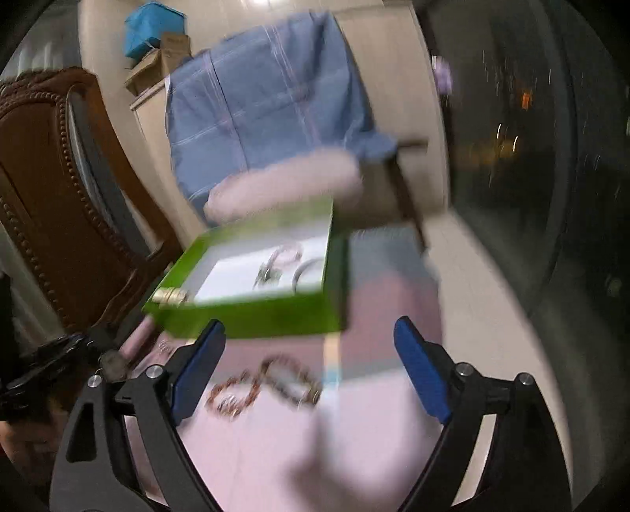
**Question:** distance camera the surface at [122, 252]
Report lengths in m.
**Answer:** Approx. 0.323 metres

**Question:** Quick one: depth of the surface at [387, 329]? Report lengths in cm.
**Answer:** Approx. 23.1 centimetres

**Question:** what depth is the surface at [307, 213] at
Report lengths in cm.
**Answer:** Approx. 39.2 centimetres

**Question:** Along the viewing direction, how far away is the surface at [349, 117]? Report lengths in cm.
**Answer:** Approx. 90.4 centimetres

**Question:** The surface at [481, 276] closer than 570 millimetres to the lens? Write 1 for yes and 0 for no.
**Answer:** 0

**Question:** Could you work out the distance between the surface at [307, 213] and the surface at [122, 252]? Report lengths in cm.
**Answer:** Approx. 33.0 centimetres

